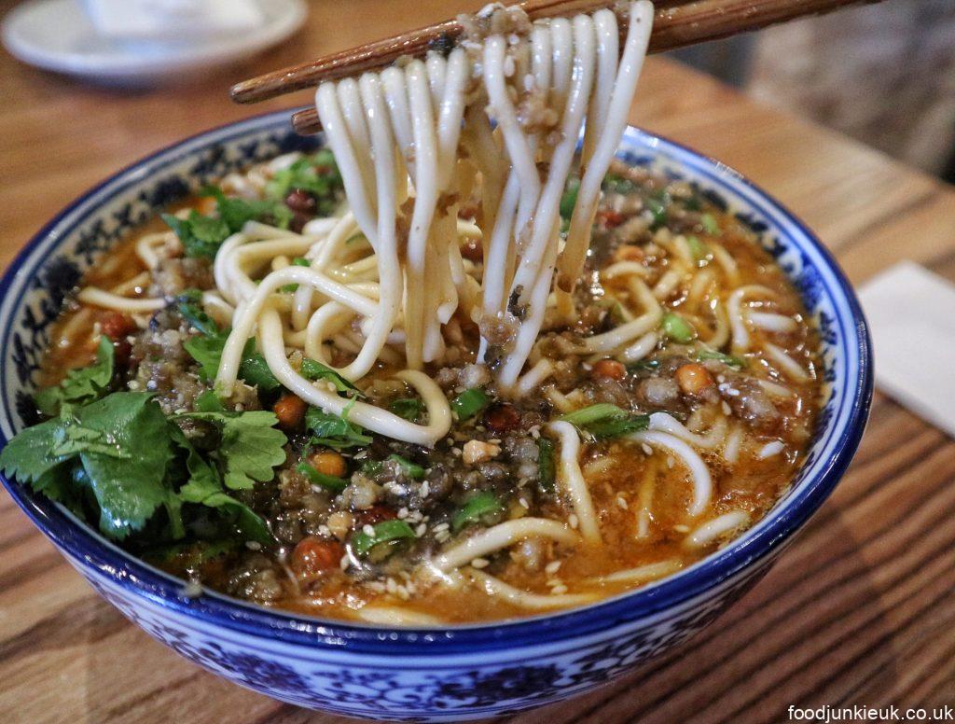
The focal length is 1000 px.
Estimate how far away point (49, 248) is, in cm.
23.7
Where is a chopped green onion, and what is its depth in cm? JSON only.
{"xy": [605, 420], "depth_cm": 21.5}
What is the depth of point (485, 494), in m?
0.200
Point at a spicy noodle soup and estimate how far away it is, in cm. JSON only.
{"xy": [496, 441], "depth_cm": 20.8}
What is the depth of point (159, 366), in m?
0.214
